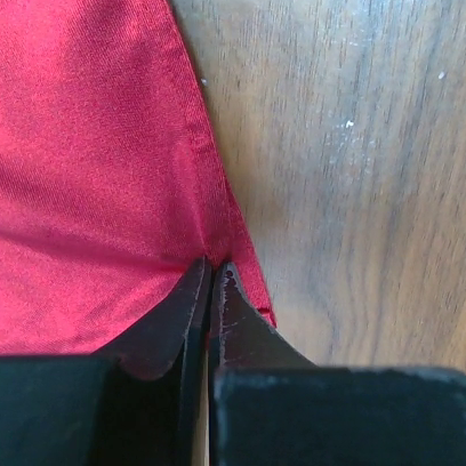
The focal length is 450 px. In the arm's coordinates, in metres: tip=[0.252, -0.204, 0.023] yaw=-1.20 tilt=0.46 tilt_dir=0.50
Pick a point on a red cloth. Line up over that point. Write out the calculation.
Red cloth: at (47, 186)
Where the gripper would land: (217, 254)
Error right in the image ≈ -0.054 m
Error up in the image ≈ 0.026 m
Image right, in the arm's axes = (cos(yaw), sin(yaw)) = (cos(-1.20), sin(-1.20)) = (0.362, -0.932)
Image up, in the arm's axes = (-sin(yaw), cos(yaw)) = (0.932, 0.362)
Move = error right × image right + error up × image up = -0.054 × (0.362, -0.932) + 0.026 × (0.932, 0.362) = (0.005, 0.060) m
Goal = tip + move = (0.252, -0.204) + (0.005, 0.060) = (0.257, -0.144) m
Length of the move = √(0.005² + 0.060²) = 0.060 m
Lined up to begin with (within 0.02 m)? 0.060 ≥ 0.02, so no
